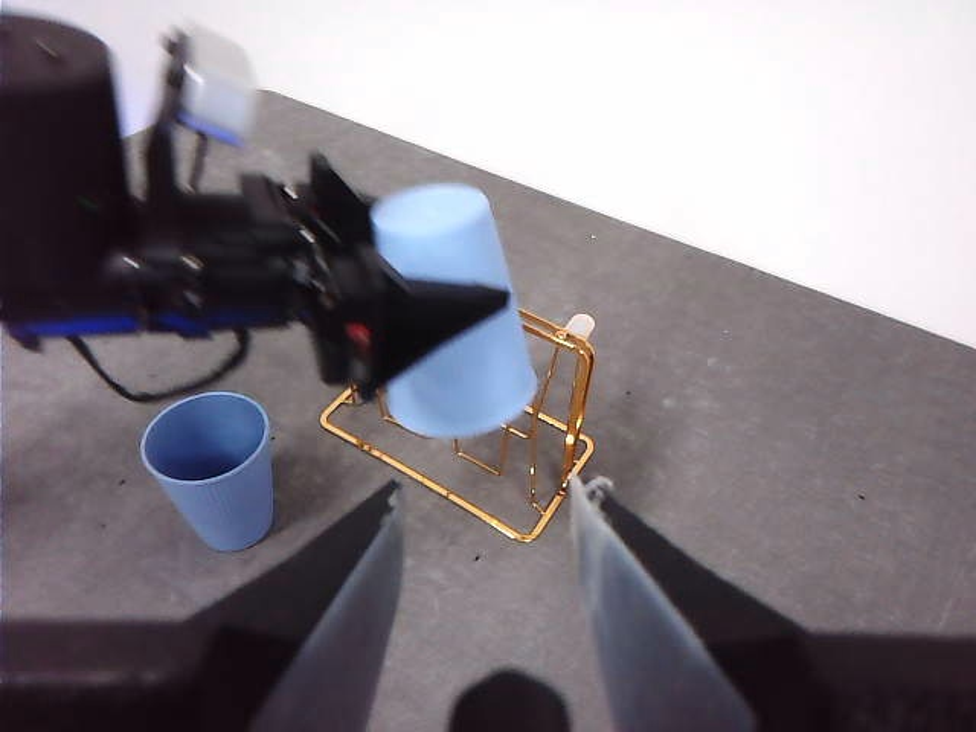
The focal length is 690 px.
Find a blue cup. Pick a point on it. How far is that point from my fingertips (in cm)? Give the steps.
Where the fingertips would meet: pixel (505, 528), depth ≈ 12.3 cm
Blue cup: pixel (205, 449), depth ≈ 52.6 cm
Ahead = object depth − fingertip depth = 52.6 − 12.3 = 40.3 cm
Right of the fingertips ≈ -22.6 cm
Down from the fingertips ≈ 3.6 cm
Total distance = √(ahead² + right² + down²) = √(40.3² + (-22.6)² + 3.6²) = 46.3 cm
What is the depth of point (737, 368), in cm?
71.5
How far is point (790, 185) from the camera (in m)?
0.77
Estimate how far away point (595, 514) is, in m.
0.11
